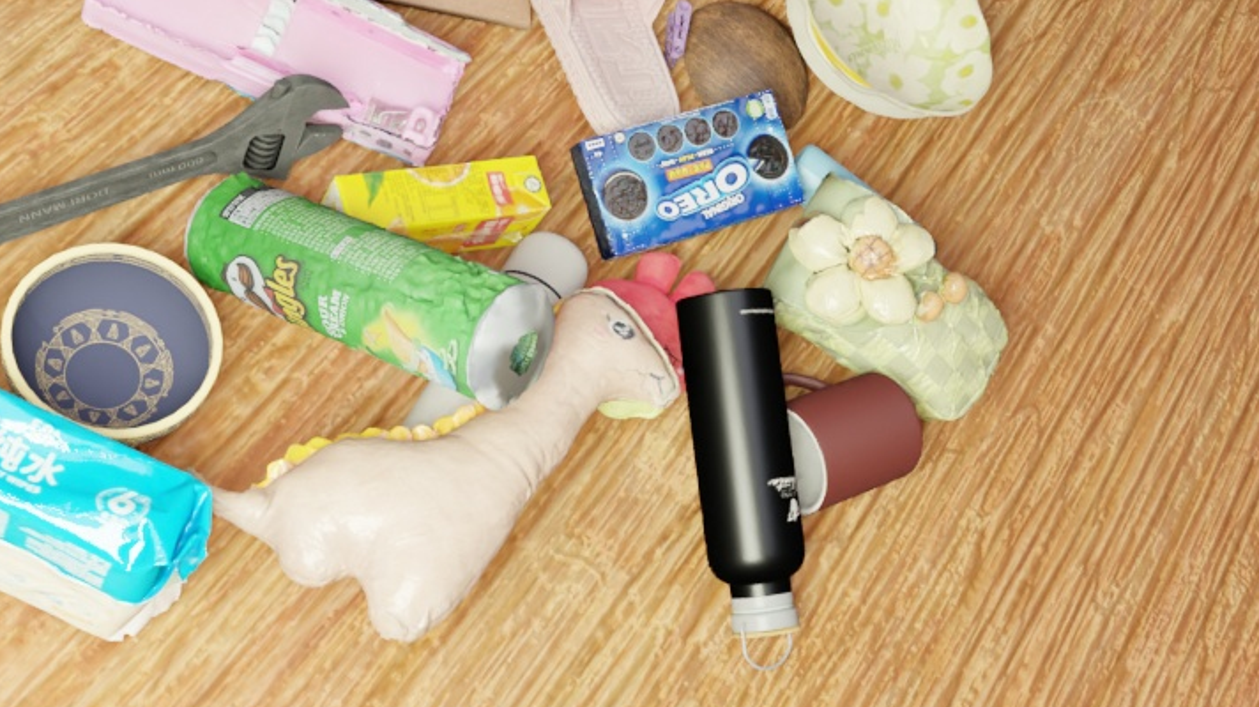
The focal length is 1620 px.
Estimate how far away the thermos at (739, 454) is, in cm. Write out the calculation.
Edges: (719, 290), (770, 669)
Real span parallel to the image plane ~ 23.6 cm
Apparent span = sqrt((770 - 719)**2 + (669 - 290)**2) = 382 px
Depth = focal length * real span / apparent span = 1620 * 23.6 / 382 = 100.1 cm
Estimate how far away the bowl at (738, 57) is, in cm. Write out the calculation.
Edges: (696, 8), (796, 123)
Real span parallel to the image plane ~ 11.2 cm
Apparent span = sqrt((796 - 696)**2 + (123 - 8)**2) = 152 px
Depth = focal length * real span / apparent span = 1620 * 11.2 / 152 = 119.4 cm
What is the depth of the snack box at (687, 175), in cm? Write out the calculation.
Edges: (586, 203), (789, 144)
Real span parallel to the image plane ~ 14.2 cm
Apparent span = sqrt((789 - 586)**2 + (203 - 144)**2) = 211 px
Depth = focal length * real span / apparent span = 1620 * 14.2 / 211 = 109.0 cm
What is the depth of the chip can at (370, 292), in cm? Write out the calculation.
Edges: (197, 206), (545, 355)
Real span parallel to the image plane ~ 20.9 cm
Apparent span = sqrt((545 - 197)**2 + (355 - 206)**2) = 379 px
Depth = focal length * real span / apparent span = 1620 * 20.9 / 379 = 89.3 cm
